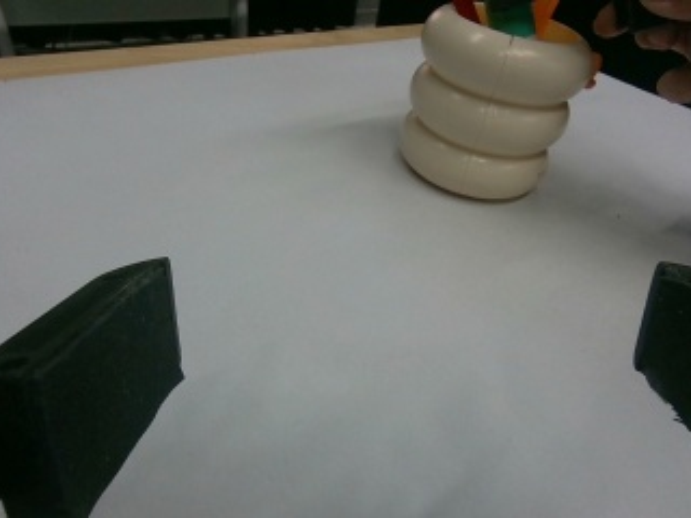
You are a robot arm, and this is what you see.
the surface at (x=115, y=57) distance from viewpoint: 44.0 centimeters
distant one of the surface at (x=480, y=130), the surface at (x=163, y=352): the surface at (x=480, y=130)
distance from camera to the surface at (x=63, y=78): 35.0 centimeters
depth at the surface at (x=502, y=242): 27.2 centimeters
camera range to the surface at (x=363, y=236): 25.8 centimeters
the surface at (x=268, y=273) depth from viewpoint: 22.5 centimeters
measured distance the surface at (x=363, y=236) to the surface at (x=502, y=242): 8.3 centimeters
